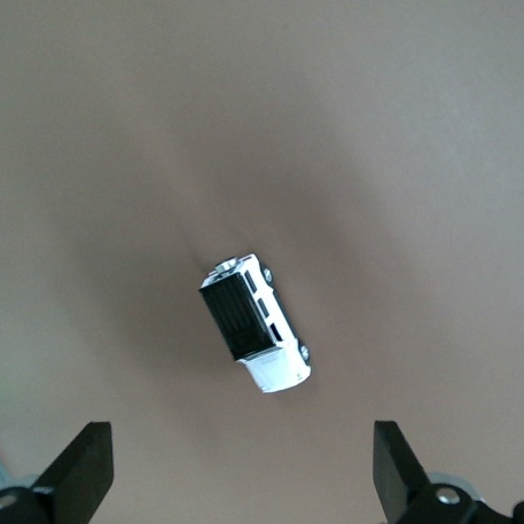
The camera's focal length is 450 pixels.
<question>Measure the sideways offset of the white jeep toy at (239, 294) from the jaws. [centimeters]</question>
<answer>1.7 centimeters to the left</answer>
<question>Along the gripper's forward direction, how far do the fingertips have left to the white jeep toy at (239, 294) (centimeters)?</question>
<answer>20.7 centimeters</answer>
